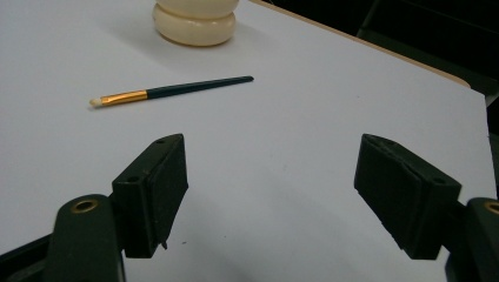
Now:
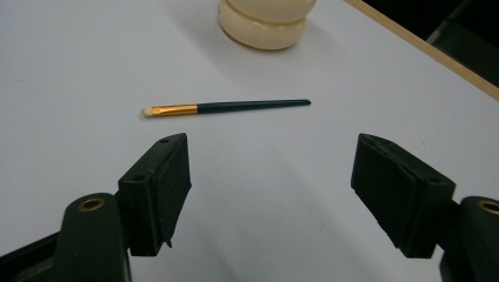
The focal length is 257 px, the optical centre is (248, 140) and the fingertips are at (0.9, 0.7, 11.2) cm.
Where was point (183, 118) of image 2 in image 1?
[133, 104]
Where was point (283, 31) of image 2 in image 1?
[216, 26]
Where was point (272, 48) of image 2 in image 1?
[210, 44]
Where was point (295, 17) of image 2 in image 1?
[225, 11]
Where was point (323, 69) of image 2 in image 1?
[260, 55]
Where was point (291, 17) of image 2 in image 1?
[220, 11]
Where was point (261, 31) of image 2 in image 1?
[196, 28]
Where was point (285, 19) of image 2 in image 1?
[216, 14]
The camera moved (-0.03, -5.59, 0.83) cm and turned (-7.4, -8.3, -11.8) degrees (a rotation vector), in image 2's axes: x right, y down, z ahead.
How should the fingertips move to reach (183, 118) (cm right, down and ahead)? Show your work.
Match in image 1: (133, 104)
Lens distortion: small
Corrected for the turn = (133, 104) rotated by (7.4, 8.3, 11.8) degrees = (185, 53)
Disparity in y = 53 − 118 = -65 px
Pixels from centre = 53 − 140 = -87 px
Depth = (focal length × move down − pixels from centre × move ahead) / disparity = (257 × (-5.59) − (-87) × 0.83) / (-65) = (-1436.63 − (-72.21)) / (-65) = -1364.42 / (-65) = 21.0 cm
Right of the camera = (x − centre x) × depth / focal length = (183 − 248) × 21.0 / 257 = -5.3 cm
Down from the camera = (y − centre y) × depth / focal length = (118 − 140) × 21.0 / 257 = -1.8 cm
Offset = (right, down, depth) − fingertips = (-5.3, -1.8, 21.0) − (0.9, 0.7, 11.2) = (-6.2, -2.5, 9.8) cm
Between the fingers? no
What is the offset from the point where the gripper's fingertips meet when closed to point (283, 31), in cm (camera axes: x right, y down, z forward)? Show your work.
Match in image 1: (216, 26)
Lens distortion: small
Corrected for the turn = (216, 26) rotated by (7.4, 8.3, 11.8) degrees = (281, -17)
Disparity in y = -17 − 31 = -48 px
Pixels from centre = -17 − 140 = -157 px
Depth = (focal length × move down − pixels from centre × move ahead) / disparity = (257 × (-5.59) − (-157) × 0.83) / (-48) = (-1436.63 − (-130.31)) / (-48) = -1306.32 / (-48) = 27.2 cm
Right of the camera ≈ 3.6 cm
Down from the camera ≈ -11.8 cm
Offset = (right, down, depth) − fingertips = (3.6, -11.8, 27.2) − (0.9, 0.7, 11.2) = (2.7, -12.5, 16.0) cm
Between the fingers? no
